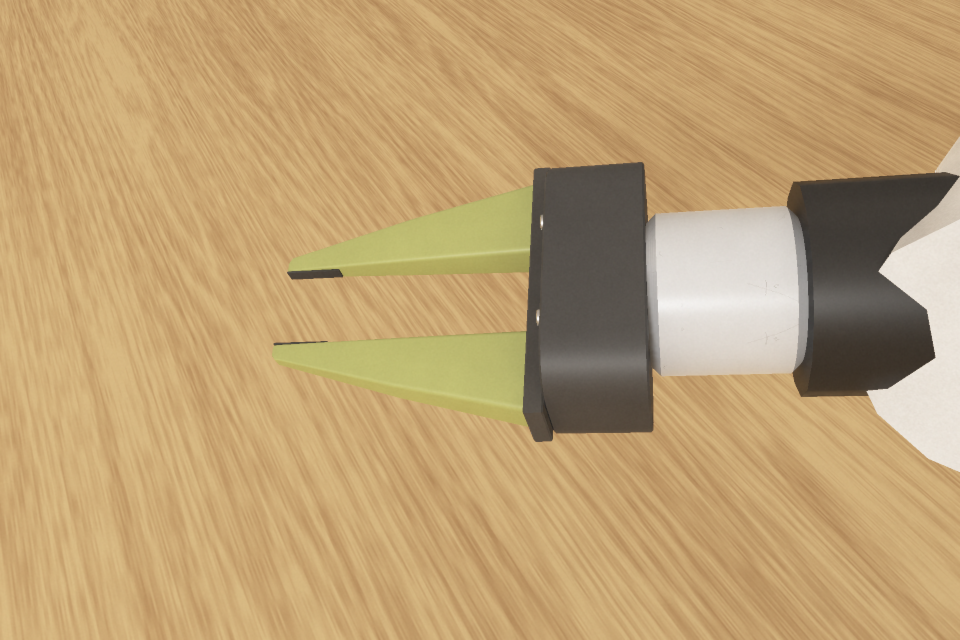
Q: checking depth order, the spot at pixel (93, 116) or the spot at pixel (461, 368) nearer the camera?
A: spot at pixel (461, 368)
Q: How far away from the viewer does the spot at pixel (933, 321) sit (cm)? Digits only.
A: 24.4
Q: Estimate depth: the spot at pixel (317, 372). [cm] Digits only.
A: 30.0
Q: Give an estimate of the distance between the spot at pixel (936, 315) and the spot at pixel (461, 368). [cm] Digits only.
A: 13.4
